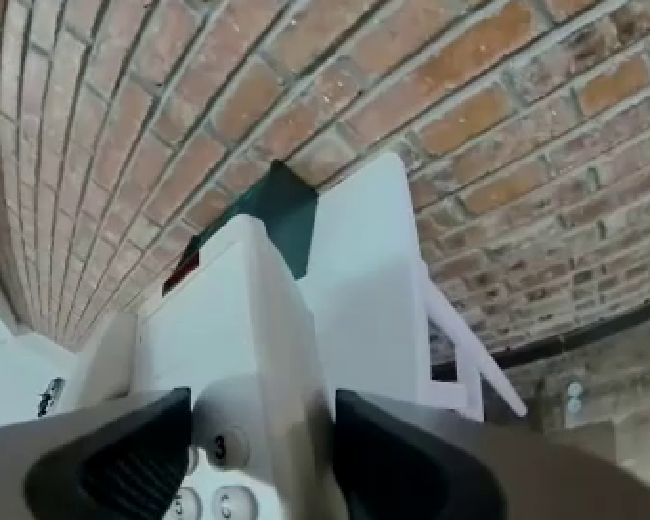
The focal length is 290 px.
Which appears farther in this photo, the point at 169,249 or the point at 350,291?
the point at 169,249

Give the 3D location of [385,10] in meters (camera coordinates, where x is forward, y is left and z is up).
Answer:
(0.230, -0.069, 0.235)

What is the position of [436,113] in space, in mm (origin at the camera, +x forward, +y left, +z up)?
(306, -131, 161)

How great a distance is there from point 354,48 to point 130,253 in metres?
0.62

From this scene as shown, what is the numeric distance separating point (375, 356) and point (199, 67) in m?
0.35

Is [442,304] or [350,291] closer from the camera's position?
[350,291]

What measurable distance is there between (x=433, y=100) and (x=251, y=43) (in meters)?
0.20

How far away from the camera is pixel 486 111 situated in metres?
0.30

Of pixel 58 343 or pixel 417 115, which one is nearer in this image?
pixel 417 115

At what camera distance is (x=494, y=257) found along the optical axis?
472 millimetres

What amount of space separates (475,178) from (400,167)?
0.406 feet

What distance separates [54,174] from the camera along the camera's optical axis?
40.4cm

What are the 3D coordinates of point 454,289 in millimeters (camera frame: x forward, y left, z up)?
(548, -246, -56)

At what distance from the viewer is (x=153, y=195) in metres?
0.43

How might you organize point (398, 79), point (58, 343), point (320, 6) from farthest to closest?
point (58, 343), point (398, 79), point (320, 6)

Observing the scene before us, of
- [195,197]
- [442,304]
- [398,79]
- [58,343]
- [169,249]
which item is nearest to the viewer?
[398,79]

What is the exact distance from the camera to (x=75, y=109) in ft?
1.00

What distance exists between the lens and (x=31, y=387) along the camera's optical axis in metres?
1.69

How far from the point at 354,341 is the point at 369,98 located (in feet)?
0.83

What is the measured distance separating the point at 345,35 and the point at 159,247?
0.52m

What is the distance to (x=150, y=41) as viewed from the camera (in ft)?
0.80

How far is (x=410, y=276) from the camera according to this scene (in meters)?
0.23

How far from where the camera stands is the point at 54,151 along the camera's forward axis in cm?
36.2
